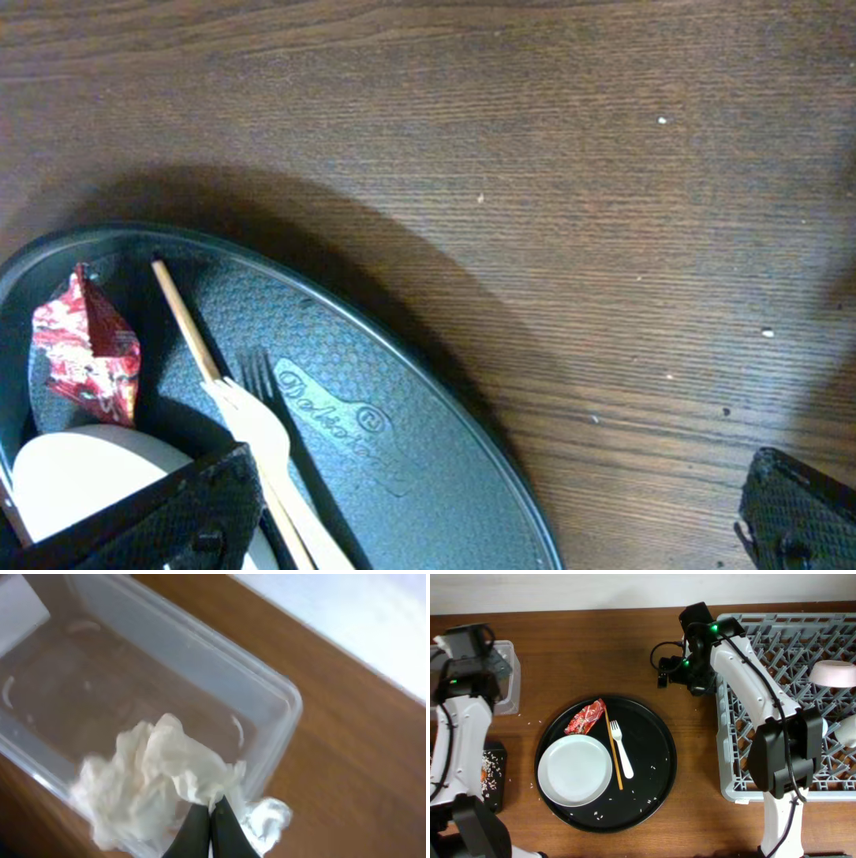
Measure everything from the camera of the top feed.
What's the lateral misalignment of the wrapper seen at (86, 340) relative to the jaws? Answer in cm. 20.7cm to the left
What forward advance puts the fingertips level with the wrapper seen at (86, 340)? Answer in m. ~0.145m
